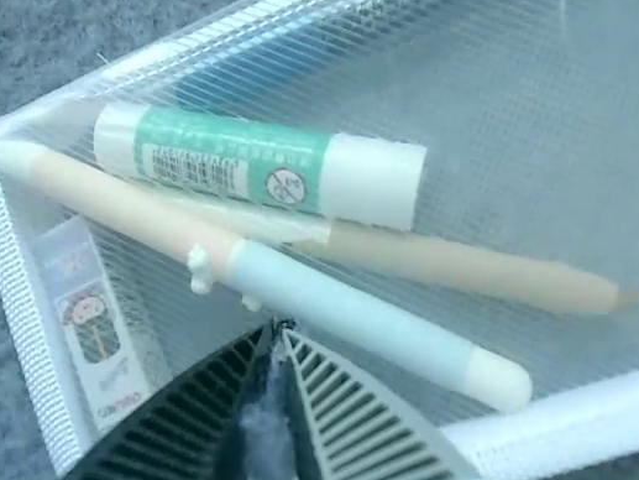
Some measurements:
which is nearer, point [92, 459] or point [398, 312]
=> point [92, 459]
Does the gap between the lens and the stationery at [256, 178] exceed 200 mm?
=> no
What's the z-distance of point [523, 403] from the camera?
=> about 136 mm
Find the distance between point [366, 260] and the camera.
=> about 148 mm
How far are point [92, 459] and the stationery at [256, 178] from each other?
=> about 87 mm
At what distance from the camera does point [71, 335] appear?
=> about 157 mm
What's the range from the camera to point [320, 277]?
=> about 147 mm
